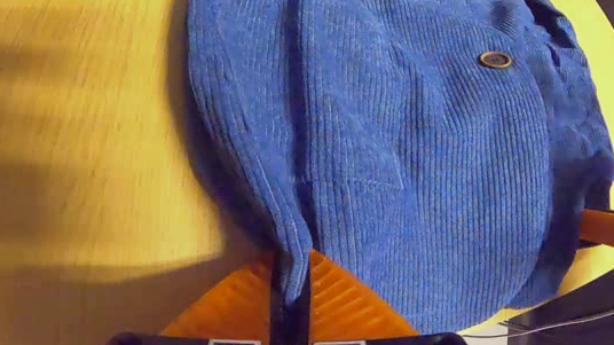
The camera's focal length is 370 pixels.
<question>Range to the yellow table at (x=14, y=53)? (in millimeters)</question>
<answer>128 millimeters</answer>
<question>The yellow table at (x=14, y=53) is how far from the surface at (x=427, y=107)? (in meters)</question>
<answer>0.214 meters</answer>
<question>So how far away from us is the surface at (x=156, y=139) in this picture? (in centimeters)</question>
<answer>14.6 centimeters</answer>
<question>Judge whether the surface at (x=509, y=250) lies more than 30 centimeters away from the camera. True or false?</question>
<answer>false</answer>
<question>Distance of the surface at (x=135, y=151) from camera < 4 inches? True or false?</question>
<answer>false</answer>
